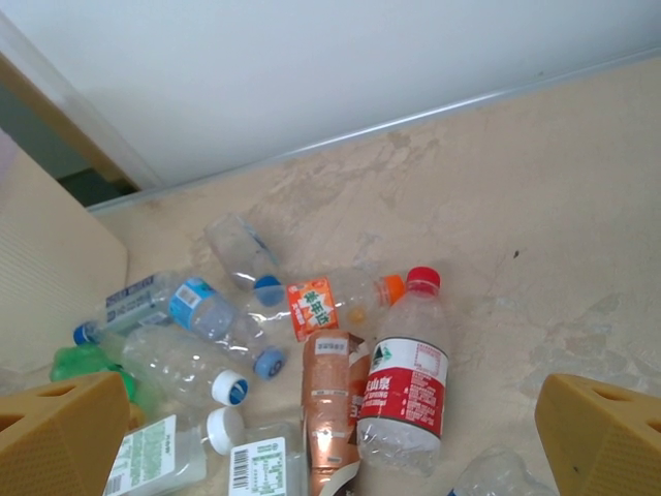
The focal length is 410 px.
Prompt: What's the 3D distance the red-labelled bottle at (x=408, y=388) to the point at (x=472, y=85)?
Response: 20.1 inches

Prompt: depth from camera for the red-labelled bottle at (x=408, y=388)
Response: 11.7 inches

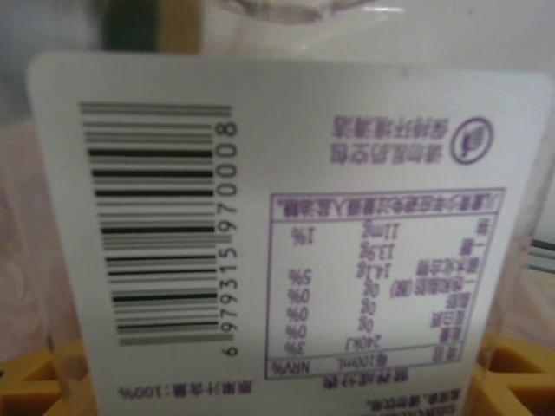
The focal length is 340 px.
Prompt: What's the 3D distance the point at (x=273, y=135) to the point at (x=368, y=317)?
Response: 1.1 inches

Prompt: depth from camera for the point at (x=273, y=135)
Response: 1.5 inches

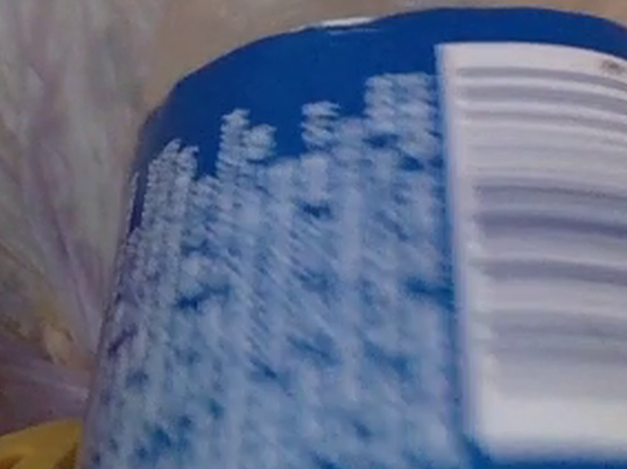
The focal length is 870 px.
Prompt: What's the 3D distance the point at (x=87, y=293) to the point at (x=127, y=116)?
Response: 1.5 inches

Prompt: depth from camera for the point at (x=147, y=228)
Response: 3.1 inches

